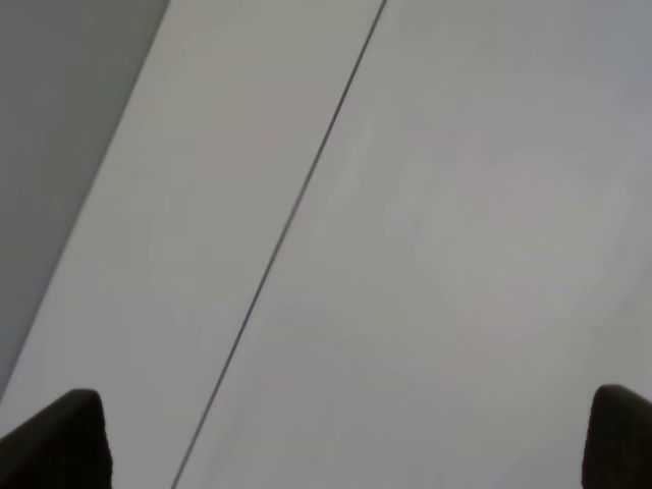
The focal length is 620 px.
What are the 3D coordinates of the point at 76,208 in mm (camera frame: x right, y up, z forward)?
(-295, 44, 734)

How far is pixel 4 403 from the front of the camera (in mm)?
740

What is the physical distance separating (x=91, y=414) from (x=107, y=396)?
582mm

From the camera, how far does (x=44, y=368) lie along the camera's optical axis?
28.03 inches

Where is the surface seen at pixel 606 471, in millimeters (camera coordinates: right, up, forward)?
(49, -40, 110)

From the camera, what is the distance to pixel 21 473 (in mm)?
88

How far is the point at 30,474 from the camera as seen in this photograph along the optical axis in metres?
0.090

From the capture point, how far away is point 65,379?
0.688m

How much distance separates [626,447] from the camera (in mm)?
103

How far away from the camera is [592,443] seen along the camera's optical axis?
116mm

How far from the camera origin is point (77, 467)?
4.12 inches

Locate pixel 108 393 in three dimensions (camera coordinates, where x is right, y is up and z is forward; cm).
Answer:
(-22.7, -15.3, 64.7)

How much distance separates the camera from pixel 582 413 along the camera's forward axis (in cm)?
40.6
